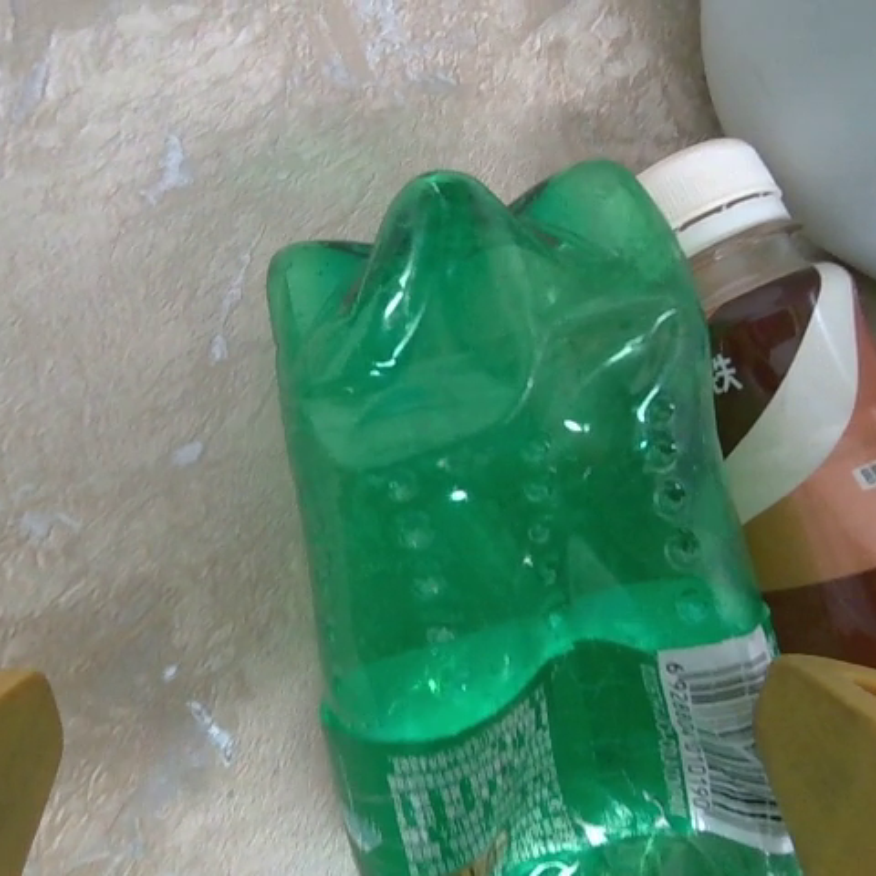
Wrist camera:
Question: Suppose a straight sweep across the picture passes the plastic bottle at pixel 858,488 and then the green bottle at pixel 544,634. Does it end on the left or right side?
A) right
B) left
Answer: B) left

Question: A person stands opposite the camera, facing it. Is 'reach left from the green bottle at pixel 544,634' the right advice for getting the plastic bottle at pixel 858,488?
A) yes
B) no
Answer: A) yes

